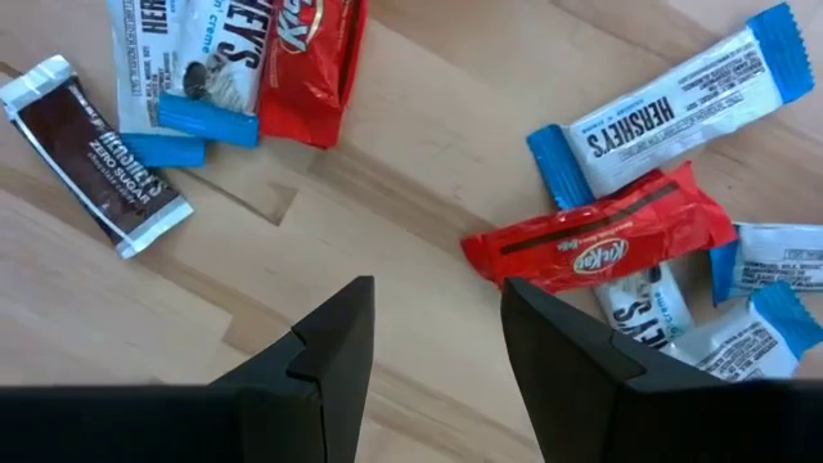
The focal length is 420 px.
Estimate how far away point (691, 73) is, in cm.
14.4
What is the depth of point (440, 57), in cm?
15.5
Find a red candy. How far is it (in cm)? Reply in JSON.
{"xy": [598, 245], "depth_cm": 14.5}
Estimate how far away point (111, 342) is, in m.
0.180
